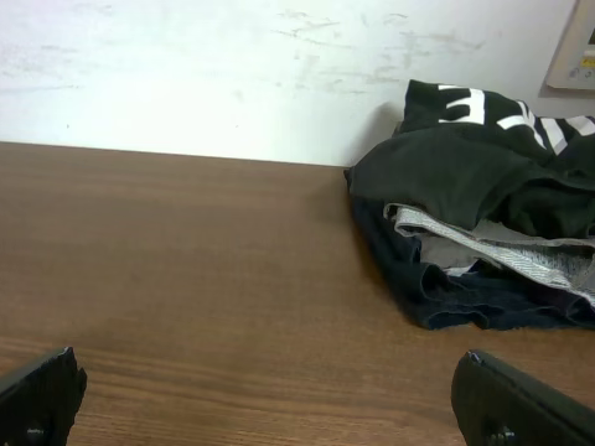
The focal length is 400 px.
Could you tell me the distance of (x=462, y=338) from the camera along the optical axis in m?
0.345

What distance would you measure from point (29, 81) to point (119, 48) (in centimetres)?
15.2

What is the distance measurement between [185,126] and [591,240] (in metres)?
0.508

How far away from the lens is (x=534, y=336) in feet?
1.164

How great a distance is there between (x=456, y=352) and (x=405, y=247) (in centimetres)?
9.9

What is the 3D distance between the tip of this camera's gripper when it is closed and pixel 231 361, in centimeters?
22.0

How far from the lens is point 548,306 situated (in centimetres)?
35.9

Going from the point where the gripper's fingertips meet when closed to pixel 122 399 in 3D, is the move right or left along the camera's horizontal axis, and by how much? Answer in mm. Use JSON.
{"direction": "left", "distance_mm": 111}

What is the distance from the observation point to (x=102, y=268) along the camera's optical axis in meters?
0.374

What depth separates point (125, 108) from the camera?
0.582 meters

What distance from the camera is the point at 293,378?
292 millimetres

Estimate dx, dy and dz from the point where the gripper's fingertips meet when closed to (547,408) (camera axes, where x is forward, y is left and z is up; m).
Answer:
(-0.026, -0.048, 0.004)

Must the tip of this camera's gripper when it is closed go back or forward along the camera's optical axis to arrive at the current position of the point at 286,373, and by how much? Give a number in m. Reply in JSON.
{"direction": "forward", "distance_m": 0.201}

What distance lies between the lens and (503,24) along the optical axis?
529 mm

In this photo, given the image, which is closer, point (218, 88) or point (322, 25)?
point (322, 25)

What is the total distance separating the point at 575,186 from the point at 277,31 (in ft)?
1.263

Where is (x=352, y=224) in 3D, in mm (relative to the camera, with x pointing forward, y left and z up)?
(484, -64, -2)

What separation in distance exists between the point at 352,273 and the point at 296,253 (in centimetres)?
6.2

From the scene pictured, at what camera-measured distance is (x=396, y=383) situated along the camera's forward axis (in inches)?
11.74

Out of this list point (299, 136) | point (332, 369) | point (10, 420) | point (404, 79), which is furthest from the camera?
point (299, 136)

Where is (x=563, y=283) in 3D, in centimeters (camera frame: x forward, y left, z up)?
(35.1, -22.1, -5.0)

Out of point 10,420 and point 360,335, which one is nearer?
point 10,420

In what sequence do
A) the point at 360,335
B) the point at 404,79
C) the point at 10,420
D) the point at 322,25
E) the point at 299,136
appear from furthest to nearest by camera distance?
the point at 299,136
the point at 404,79
the point at 322,25
the point at 360,335
the point at 10,420

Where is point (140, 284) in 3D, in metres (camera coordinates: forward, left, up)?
(0.361, 0.145, -0.057)

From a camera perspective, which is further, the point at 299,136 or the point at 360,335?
the point at 299,136

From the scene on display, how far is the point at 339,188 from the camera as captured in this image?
56.4 cm

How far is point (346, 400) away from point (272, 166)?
39.7 cm
